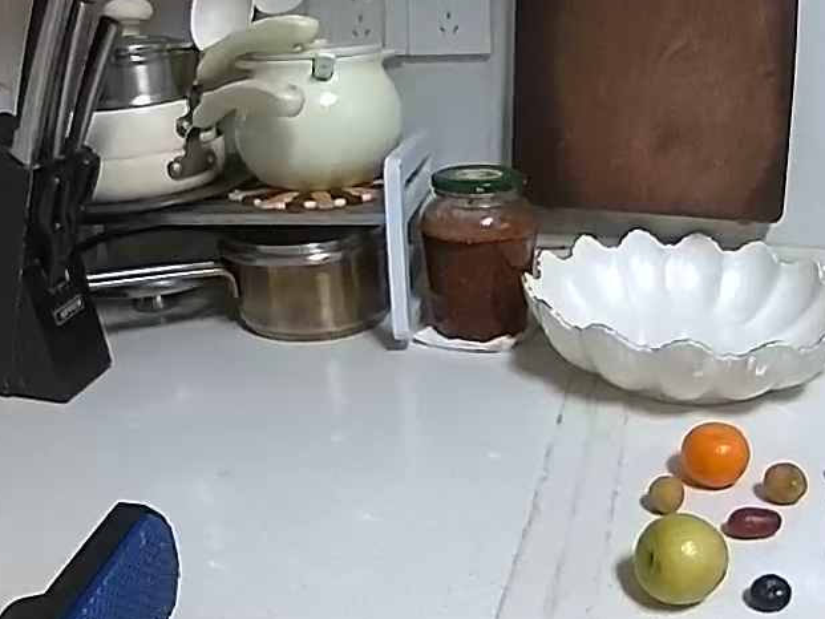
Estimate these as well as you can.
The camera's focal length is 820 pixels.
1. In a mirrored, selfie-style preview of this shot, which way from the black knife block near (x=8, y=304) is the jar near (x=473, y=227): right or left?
Left
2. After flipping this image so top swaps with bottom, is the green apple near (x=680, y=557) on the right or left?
Right
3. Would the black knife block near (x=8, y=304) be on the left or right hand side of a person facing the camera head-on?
Right
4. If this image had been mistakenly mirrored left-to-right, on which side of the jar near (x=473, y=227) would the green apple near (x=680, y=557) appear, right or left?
Left
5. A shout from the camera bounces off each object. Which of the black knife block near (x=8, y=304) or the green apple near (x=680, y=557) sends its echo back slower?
The black knife block
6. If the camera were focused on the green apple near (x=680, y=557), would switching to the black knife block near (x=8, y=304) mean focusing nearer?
No
